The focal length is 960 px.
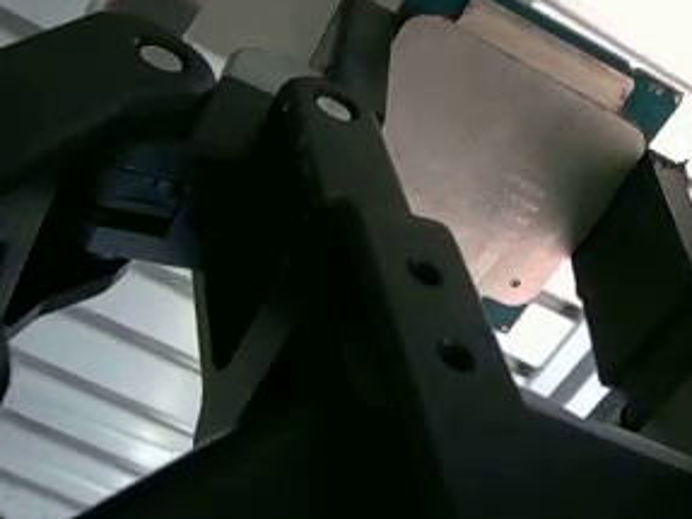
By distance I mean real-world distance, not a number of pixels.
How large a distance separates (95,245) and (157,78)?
0.74 inches

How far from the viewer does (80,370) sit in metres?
0.48

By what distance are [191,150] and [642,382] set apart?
6.6 cm

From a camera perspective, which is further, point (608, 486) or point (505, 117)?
point (505, 117)

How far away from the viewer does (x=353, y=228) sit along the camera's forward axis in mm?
88

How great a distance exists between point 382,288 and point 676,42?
31.9 centimetres

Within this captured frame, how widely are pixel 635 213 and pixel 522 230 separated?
0.02 m

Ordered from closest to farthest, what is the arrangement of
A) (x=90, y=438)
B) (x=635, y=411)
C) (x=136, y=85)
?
(x=136, y=85) → (x=635, y=411) → (x=90, y=438)

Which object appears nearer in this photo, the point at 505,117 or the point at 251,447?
the point at 251,447

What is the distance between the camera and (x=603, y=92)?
0.447 ft

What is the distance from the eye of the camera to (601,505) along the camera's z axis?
0.263 ft

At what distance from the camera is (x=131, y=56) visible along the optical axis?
104 millimetres

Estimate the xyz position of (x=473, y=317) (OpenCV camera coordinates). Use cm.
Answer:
(1.1, 0.5, 8.4)

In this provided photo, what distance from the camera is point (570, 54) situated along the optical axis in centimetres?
13.4

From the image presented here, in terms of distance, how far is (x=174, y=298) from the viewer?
449 millimetres

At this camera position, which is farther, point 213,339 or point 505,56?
point 505,56

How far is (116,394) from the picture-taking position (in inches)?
19.07

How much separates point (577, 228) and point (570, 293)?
0.942 feet

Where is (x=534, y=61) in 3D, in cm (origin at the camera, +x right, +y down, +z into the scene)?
(2.7, -2.9, 13.4)

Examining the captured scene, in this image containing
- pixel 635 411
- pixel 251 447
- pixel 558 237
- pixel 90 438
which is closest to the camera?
pixel 251 447

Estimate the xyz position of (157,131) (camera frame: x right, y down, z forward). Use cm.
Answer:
(-2.0, -1.4, 10.3)

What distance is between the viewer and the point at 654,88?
13.6 cm

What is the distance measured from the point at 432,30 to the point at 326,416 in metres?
0.07
